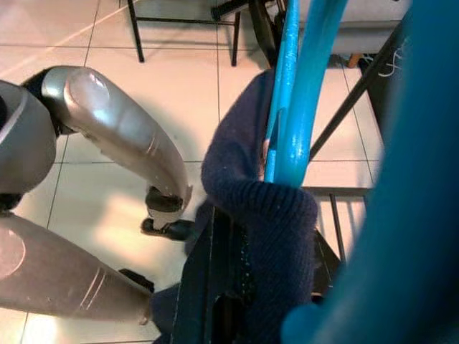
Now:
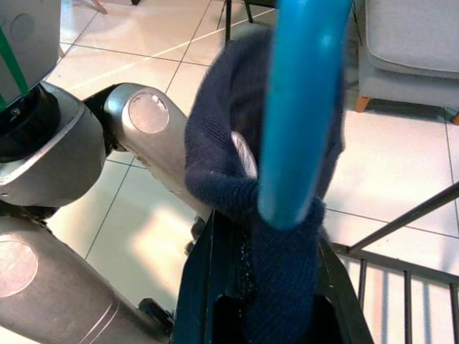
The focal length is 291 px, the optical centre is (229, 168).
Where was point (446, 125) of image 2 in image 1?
[343, 70]
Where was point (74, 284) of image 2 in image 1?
[63, 256]
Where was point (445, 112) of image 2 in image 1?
[341, 58]
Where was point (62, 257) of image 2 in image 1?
[44, 236]
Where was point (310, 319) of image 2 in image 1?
on the gripper
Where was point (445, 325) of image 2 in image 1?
hidden
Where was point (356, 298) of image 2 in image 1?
on the gripper
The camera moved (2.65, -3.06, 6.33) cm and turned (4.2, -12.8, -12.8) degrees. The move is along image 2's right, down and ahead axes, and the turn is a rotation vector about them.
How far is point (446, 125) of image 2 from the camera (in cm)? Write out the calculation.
Match in image 1: (343, 70)
Lens distortion: small
Without the rotation = (343, 70) rotated by (-4.2, 12.8, 12.8) degrees = (443, 120)
Disparity in y = 120 - 125 = -5 px, too small to triangulate
Estimated depth ≈ 102.7 cm
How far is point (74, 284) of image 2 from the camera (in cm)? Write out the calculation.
Match in image 1: (63, 256)
Lens distortion: small
Without the rotation = (63, 256) rotated by (-4.2, 12.8, 12.8) degrees = (122, 240)
Disparity in x = 122 - 74 = 48 px
Pixels from centre = 122 - 229 = -107 px
Depth = (focal length * move right - pixels from centre * move ahead) / disparity = (291 * 2.65 - (-107) * 6.33) / 48 = (771.15 - (-677.31)) / 48 = 1448.46 / 48 = 30.2 cm
